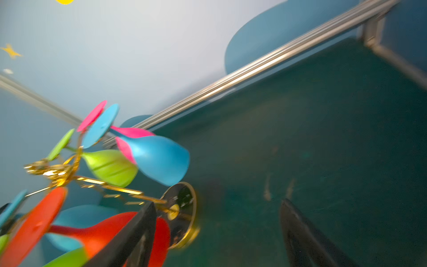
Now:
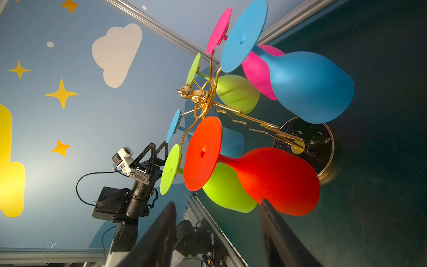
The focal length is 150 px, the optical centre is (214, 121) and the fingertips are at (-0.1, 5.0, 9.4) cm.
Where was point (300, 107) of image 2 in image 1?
[155, 173]
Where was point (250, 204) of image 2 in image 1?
out of view
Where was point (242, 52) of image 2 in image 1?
[97, 133]
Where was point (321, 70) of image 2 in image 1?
[165, 148]
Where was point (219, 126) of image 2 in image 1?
[59, 199]
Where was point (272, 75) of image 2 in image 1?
[132, 150]
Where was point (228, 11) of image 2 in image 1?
[104, 103]
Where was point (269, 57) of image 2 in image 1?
[127, 138]
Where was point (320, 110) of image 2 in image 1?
[166, 175]
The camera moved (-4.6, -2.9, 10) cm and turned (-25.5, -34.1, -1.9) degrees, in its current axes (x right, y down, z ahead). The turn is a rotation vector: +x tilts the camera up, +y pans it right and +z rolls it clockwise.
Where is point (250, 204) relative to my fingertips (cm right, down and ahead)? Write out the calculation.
Same point in image 1: out of view, so can't triangulate
Estimated depth ≈ 27.0 cm
Right of the camera ≈ 6.5 cm
Down from the camera ≈ 13.9 cm
From the fingertips = (right, down, depth) - fingertips = (6.5, 13.9, 27.0) - (-0.1, 5.0, 9.4) = (6.6, 8.9, 17.6) cm
Between the fingers? no
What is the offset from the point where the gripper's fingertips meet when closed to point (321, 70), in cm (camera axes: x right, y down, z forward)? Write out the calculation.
Same point in image 1: (165, 148)
Lens distortion: small
Corrected for the turn = (165, 148) rotated by (25.5, 34.1, 1.9) degrees = (259, 78)
Disparity in x = 259 - 321 = -62 px
Pixels from centre = 259 - 214 = 45 px
Depth = (focal length * move right - pixels from centre * move ahead) / disparity = (150 * (-4.6) - 45 * 10) / (-62) = (-690 - 450) / (-62) = -1140 / (-62) = 18.4 cm
Right of the camera ≈ 13.0 cm
Down from the camera ≈ -5.8 cm
From the fingertips = (right, down, depth) - fingertips = (13.0, -5.8, 18.4) - (-0.1, 5.0, 9.4) = (13.1, -10.8, 9.0) cm
Between the fingers? no
